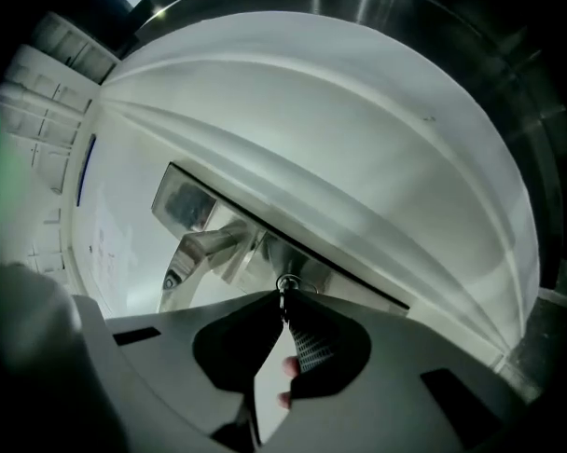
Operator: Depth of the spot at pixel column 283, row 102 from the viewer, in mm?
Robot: Approx. 81 millimetres
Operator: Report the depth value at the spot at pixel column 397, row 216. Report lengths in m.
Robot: Approx. 0.083 metres
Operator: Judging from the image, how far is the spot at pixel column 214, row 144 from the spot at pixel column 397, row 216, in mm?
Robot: Approx. 154 millimetres
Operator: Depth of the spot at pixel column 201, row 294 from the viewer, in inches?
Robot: Approx. 5.9 inches
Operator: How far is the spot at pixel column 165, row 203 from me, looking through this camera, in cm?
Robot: Approx. 14.3 centimetres
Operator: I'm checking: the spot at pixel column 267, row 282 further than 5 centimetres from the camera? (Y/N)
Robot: Y
